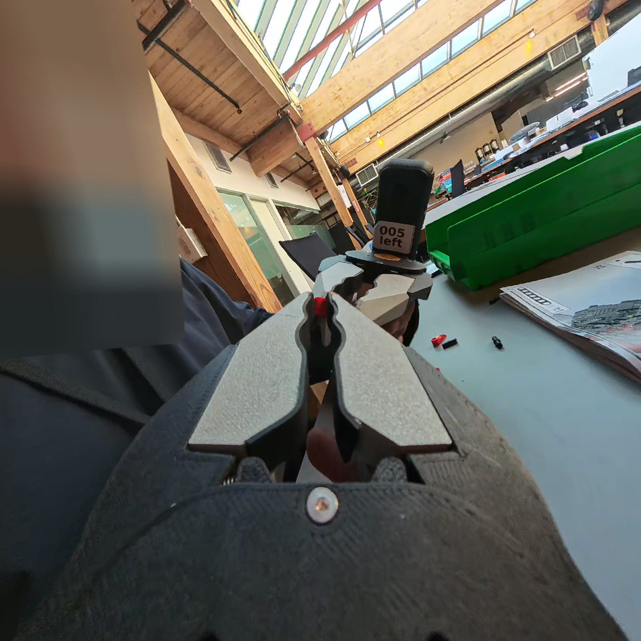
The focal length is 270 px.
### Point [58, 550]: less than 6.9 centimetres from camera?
No

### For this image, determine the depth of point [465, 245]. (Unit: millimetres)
It's 367 millimetres away.

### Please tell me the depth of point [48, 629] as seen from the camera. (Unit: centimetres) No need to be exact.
4 centimetres, roughly.

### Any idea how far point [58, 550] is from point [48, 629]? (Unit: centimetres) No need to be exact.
Close to 19 centimetres.

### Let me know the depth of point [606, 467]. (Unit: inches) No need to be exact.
5 inches, roughly.

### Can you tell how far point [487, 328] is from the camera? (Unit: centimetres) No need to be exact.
29 centimetres.

